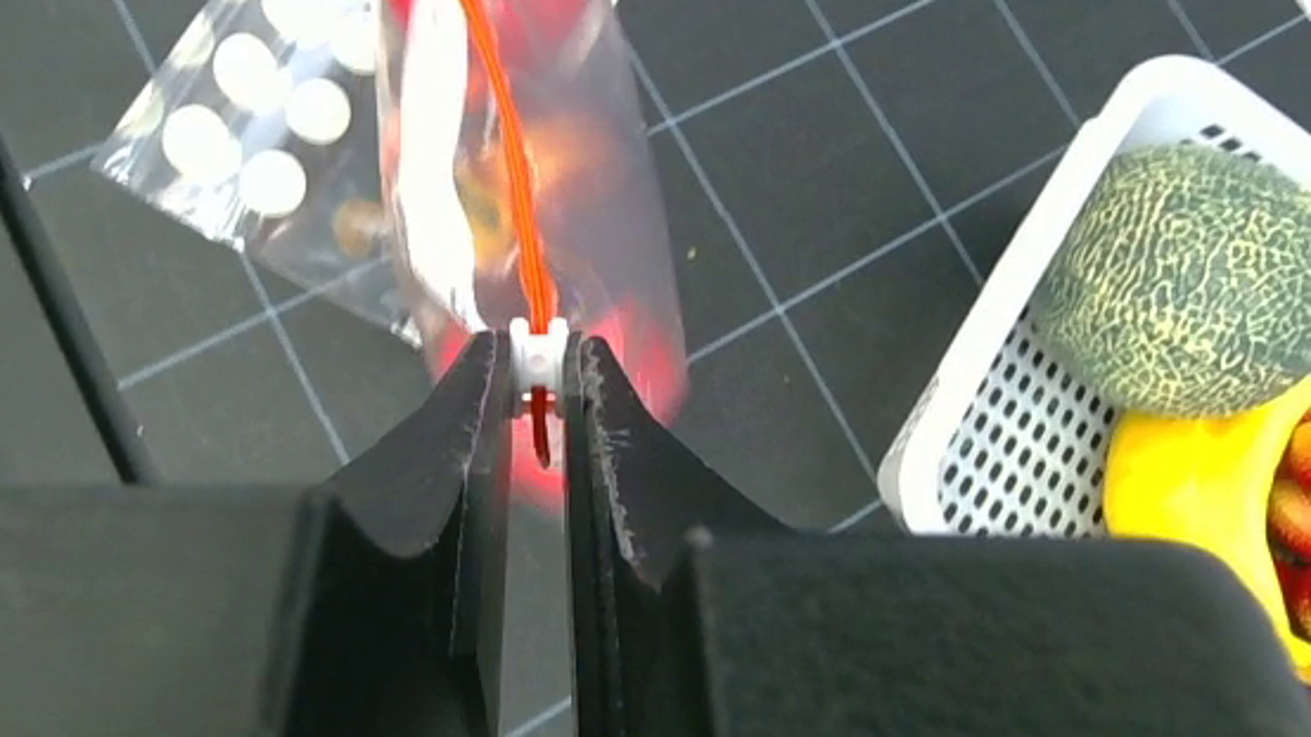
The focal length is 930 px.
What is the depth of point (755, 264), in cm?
46.4
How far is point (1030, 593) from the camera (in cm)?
3.2
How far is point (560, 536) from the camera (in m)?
0.42
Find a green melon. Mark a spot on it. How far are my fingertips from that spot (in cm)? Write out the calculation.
Where the fingertips would meet: at (538, 350), depth ≈ 14.9 cm
Green melon: at (1172, 304), depth ≈ 36.6 cm
Forward = object depth - fingertip depth = 36.6 - 14.9 = 21.7 cm
Right of the fingertips ≈ 24.8 cm
Down from the fingertips ≈ 0.8 cm
Distance = √(forward² + right² + down²) = √(21.7² + 24.8² + 0.8²) = 33.0 cm
